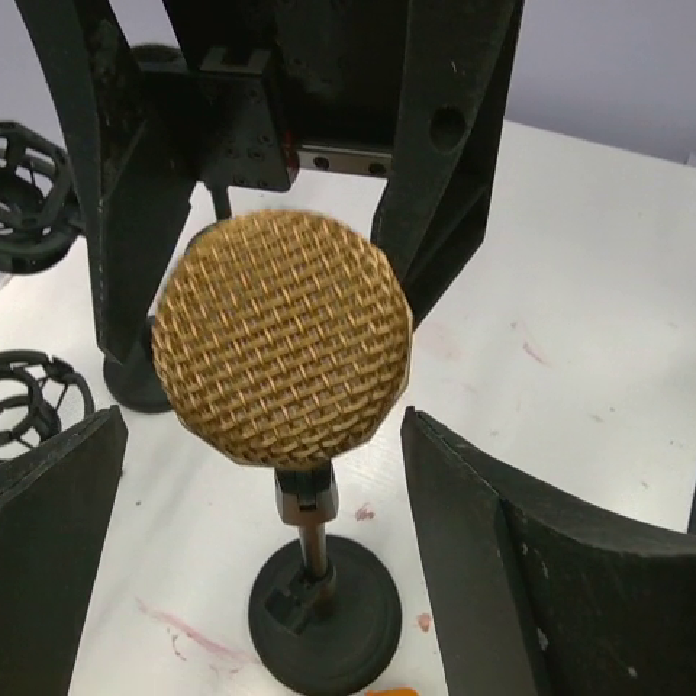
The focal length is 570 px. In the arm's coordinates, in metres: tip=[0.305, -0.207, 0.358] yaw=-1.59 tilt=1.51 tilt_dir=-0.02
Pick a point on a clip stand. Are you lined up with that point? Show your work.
Clip stand: at (326, 631)
Where the gripper would land if it went straight down: (262, 426)
Error right in the picture ≈ 0.007 m
Error up in the picture ≈ 0.009 m, after correcting for the viewing angle (in raw pixels, the point is below the landing spot)
Picture right, in the arm's axes = (cos(yaw), sin(yaw)) = (cos(-1.59), sin(-1.59)) = (-0.019, -1.000)
Picture up, in the arm's axes = (-sin(yaw), cos(yaw)) = (1.000, -0.019)
Move = error right × picture right + error up × picture up = 0.007 × (-0.019, -1.000) + 0.009 × (1.000, -0.019) = (0.009, -0.007) m
Goal = tip + move = (0.305, -0.207) + (0.009, -0.007) = (0.314, -0.214) m
Length of the move = √(0.009² + (-0.007)²) = 0.011 m
Lined up (within 0.02 m)? 0.011 < 0.02, so yes
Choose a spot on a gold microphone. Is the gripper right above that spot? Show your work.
Gold microphone: at (284, 319)
Where the gripper would land if it went straight down: (262, 426)
Error right in the picture ≈ 0.011 m
Error up in the picture ≈ -0.006 m, after correcting for the viewing angle (in raw pixels, the point is above the landing spot)
Picture right, in the arm's axes = (cos(yaw), sin(yaw)) = (cos(-1.59), sin(-1.59)) = (-0.019, -1.000)
Picture up, in the arm's axes = (-sin(yaw), cos(yaw)) = (1.000, -0.019)
Move = error right × picture right + error up × picture up = 0.011 × (-0.019, -1.000) + (-0.006) × (1.000, -0.019) = (-0.006, -0.011) m
Goal = tip + move = (0.305, -0.207) + (-0.006, -0.011) = (0.299, -0.218) m
Length of the move = √((-0.006)² + (-0.011)²) = 0.013 m
Lined up (within 0.02 m)? 0.013 < 0.02, so yes
